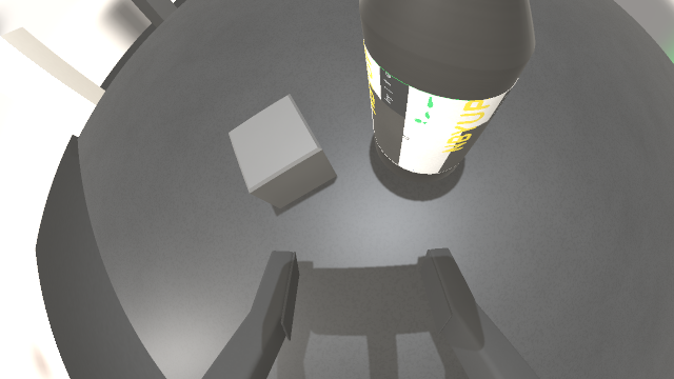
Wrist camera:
How far ahead of your fingertips is the cube, counting only the way the gripper faces, in millimeters? No need to be exact. Say it as you would aloud. Twenty-eight millimetres.
How far does the hand have to reach forward to get level with the point at (173, 198), in millimeters? No need to be exact. Say it as you would aloud. Sixty-one millimetres.
How far across, left or right, is the bottle from the jaws, in millimeters? No need to be exact. Say it as you would aloud. Fourteen millimetres right.
You're looking through the wrist camera. How would you move to aim straight at the cube, in millimeters? No need to be exact. Say it as you would aloud. Thirty-six millimetres left / thirty-eight millimetres up.
In the direction the fingers point, how far is the point at (158, 177) ahead of the jaws, in millimeters? No need to be exact. Say it as you would aloud. Seventy-eight millimetres.
